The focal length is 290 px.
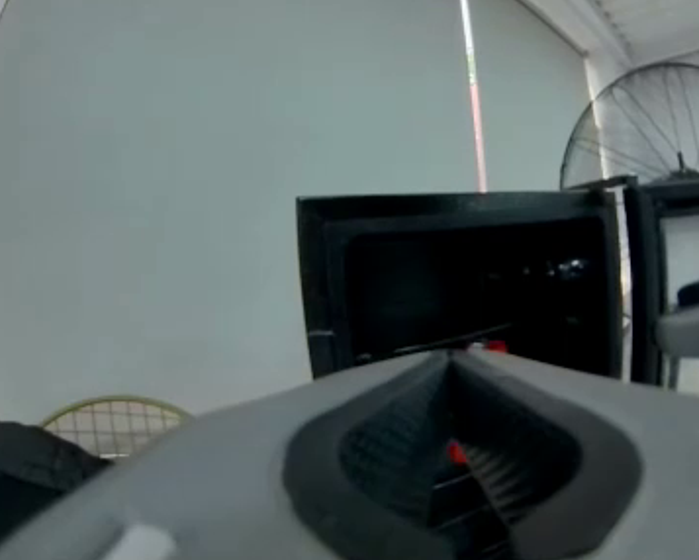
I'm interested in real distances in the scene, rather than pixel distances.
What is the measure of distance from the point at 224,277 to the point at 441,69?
1.129 m

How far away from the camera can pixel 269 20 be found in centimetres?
71.1

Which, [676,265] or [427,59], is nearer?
[676,265]

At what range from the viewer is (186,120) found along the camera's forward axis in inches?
27.30

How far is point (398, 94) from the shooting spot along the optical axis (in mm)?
923

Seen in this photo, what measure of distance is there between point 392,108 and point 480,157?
1.594 feet

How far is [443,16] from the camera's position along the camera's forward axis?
0.957 m

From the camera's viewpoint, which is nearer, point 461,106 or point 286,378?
point 286,378

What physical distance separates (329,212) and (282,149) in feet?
2.196

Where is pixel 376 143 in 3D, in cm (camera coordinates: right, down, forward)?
(7.6, -45.2, 91.6)

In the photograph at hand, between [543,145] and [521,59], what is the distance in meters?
0.574

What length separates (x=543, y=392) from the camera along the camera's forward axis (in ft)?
0.233

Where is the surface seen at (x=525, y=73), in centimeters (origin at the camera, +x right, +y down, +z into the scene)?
(99.5, -120.7, 122.8)

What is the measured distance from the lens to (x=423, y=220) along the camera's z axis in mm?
249

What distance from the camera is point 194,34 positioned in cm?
64.5

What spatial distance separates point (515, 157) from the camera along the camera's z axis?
4.021 ft

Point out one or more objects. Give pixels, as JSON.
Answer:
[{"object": "fridge", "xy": [465, 280]}]

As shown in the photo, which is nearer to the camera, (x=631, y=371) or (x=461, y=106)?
(x=631, y=371)
